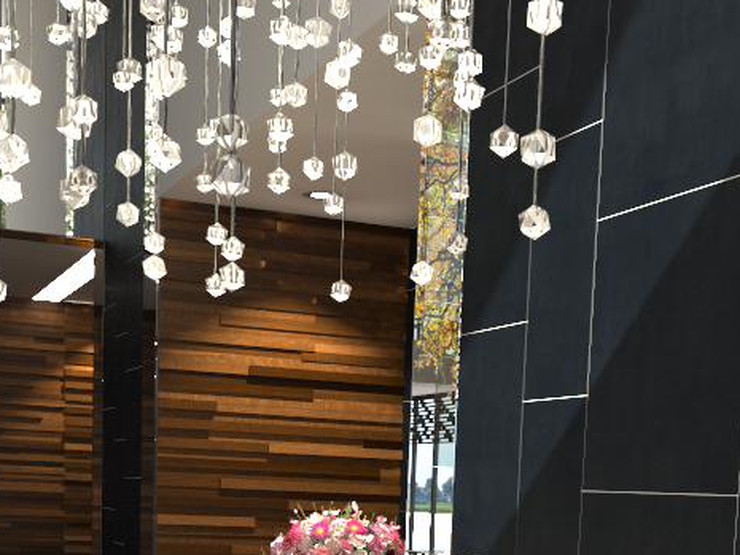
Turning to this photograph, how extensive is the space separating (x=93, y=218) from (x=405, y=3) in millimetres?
5832

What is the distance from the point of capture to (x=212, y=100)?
6.08 metres

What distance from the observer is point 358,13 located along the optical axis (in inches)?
177

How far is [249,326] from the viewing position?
703cm

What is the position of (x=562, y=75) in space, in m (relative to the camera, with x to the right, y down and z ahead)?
(0.42, -0.42, 3.22)

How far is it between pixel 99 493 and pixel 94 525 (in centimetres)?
24

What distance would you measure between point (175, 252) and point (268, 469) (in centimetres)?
112

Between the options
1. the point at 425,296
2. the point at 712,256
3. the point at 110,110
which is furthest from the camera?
the point at 110,110

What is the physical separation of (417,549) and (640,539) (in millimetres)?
1121

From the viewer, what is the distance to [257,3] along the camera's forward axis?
554cm

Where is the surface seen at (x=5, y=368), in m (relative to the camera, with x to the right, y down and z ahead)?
(-2.75, 0.69, 10.77)

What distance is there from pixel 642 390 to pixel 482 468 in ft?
2.36

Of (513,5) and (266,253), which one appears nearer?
(513,5)

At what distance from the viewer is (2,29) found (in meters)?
2.34

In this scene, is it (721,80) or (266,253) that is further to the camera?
(266,253)

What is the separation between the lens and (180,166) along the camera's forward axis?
6552 millimetres

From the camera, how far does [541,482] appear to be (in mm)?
3081

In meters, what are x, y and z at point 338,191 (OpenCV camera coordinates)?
(-0.14, -0.36, 6.61)

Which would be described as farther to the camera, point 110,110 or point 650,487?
point 110,110

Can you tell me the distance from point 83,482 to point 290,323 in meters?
4.40

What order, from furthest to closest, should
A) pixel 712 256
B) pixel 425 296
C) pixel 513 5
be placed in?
1. pixel 425 296
2. pixel 513 5
3. pixel 712 256

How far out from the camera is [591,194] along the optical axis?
119 inches

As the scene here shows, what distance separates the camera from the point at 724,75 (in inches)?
104
